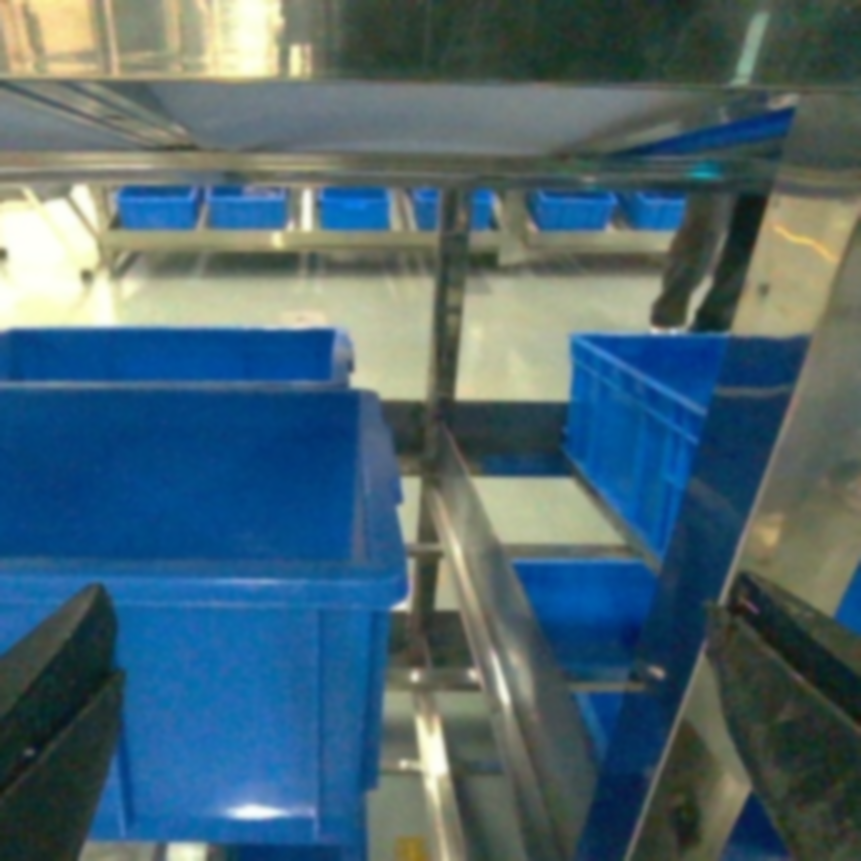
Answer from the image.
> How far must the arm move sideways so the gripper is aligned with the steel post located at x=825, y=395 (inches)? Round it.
right: 4
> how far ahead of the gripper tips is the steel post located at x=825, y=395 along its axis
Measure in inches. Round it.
4
